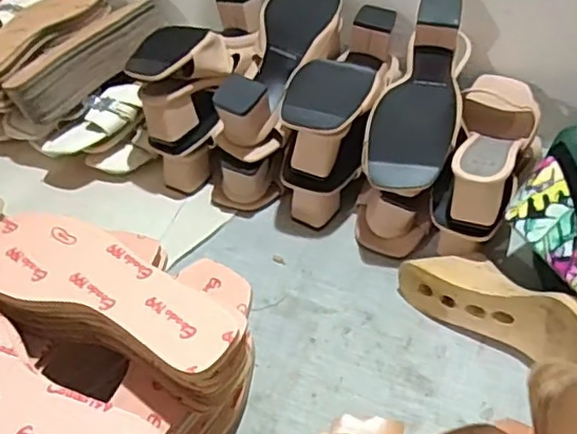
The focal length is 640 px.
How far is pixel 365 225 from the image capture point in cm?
75.3

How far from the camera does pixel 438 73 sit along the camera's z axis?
73.9cm

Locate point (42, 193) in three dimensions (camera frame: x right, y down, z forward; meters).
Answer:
(-0.313, -0.030, 0.819)

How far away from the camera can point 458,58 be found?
2.532 feet

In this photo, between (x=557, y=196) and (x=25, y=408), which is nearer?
(x=25, y=408)

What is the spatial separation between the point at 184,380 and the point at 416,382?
26.6 cm

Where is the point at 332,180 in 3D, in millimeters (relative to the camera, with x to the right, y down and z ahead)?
(50, -41, 724)

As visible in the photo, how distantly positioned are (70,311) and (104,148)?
377mm

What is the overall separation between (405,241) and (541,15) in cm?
31.4

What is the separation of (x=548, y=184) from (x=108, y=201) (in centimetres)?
52.4

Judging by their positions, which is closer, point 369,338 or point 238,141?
point 369,338

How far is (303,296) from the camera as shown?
2.309 feet

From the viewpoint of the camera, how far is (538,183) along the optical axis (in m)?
0.64

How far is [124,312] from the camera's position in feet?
1.56

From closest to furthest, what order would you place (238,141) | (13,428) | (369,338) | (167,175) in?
1. (13,428)
2. (369,338)
3. (238,141)
4. (167,175)

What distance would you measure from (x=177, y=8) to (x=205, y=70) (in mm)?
246

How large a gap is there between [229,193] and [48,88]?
0.881ft

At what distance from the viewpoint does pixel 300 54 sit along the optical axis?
751mm

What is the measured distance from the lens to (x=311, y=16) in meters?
0.77

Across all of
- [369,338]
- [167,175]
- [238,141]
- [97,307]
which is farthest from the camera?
[167,175]

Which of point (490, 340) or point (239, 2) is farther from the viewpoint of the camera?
point (239, 2)

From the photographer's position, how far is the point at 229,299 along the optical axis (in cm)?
55.4

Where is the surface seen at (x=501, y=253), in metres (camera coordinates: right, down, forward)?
(0.244, 0.042, 0.726)
